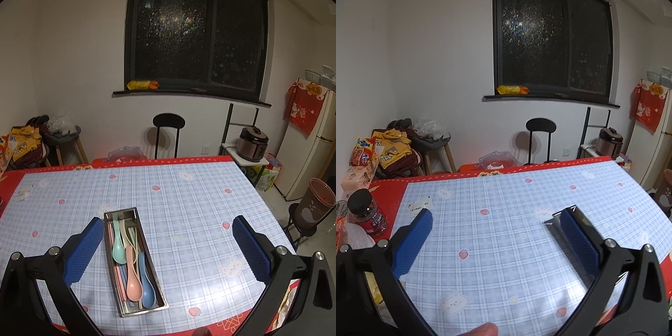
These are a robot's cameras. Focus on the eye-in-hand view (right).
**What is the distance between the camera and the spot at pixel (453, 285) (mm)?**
289

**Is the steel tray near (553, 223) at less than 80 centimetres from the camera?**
yep

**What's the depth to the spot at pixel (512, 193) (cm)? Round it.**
57

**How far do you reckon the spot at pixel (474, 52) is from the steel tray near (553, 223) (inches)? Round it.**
48

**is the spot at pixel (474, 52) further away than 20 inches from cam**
yep

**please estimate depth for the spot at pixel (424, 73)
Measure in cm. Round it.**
96

